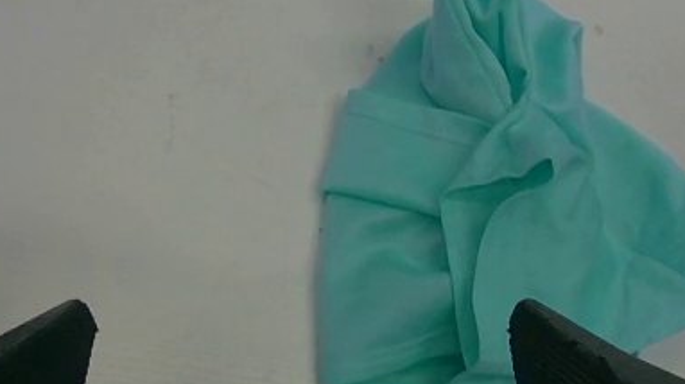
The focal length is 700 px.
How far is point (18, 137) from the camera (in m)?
0.404
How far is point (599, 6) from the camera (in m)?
0.541
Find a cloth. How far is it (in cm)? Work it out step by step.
Position in the image: (485, 191)
Edge pixels: (326, 171), (649, 344)
Size in the image = sqrt((649 - 326)^2 + (344 - 171)^2) = 366 px
Actual size ≈ 20.4 cm
Distance from the camera = focal length * actual size / size in the image = 700 * 20.4 / 366 = 39.0 cm
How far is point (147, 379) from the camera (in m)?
0.371
